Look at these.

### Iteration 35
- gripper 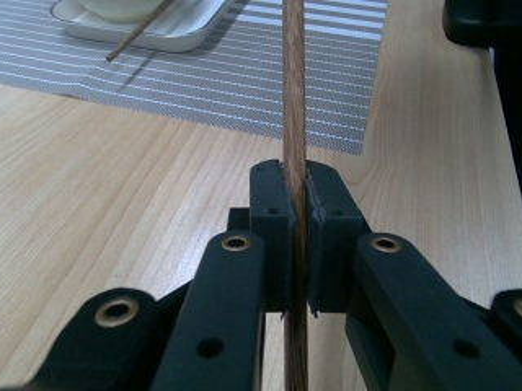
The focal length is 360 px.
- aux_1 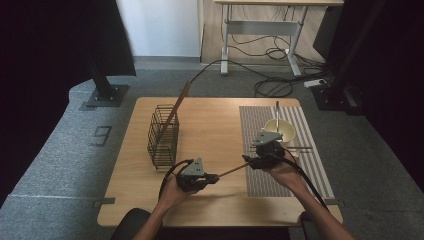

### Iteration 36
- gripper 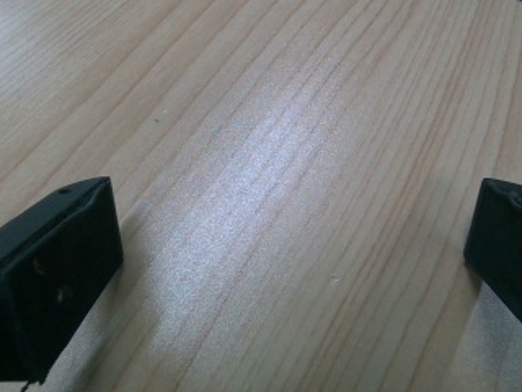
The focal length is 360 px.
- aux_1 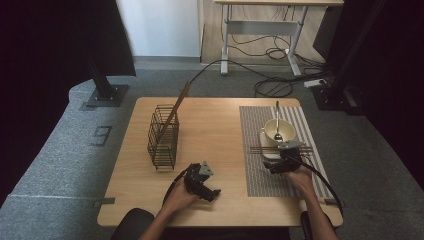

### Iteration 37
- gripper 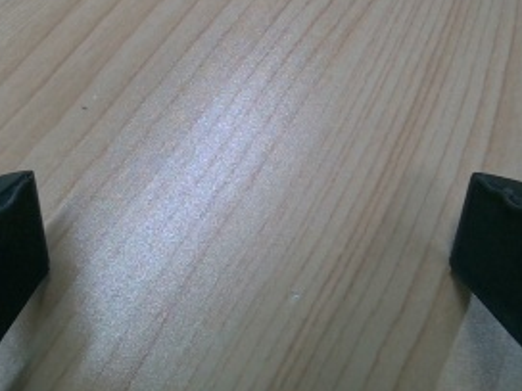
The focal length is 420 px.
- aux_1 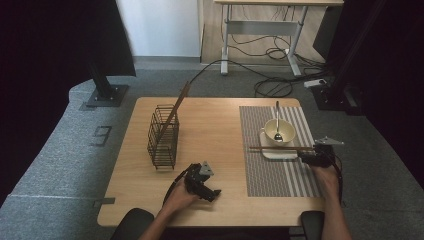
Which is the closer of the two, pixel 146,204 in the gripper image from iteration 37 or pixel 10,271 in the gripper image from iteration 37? pixel 10,271 in the gripper image from iteration 37
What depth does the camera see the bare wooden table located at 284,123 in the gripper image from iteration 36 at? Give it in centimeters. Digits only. 11.3
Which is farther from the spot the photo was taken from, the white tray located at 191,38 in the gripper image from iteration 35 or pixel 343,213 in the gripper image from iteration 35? white tray located at 191,38 in the gripper image from iteration 35
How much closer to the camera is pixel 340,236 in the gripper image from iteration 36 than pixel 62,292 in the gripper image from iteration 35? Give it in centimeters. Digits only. 7.6
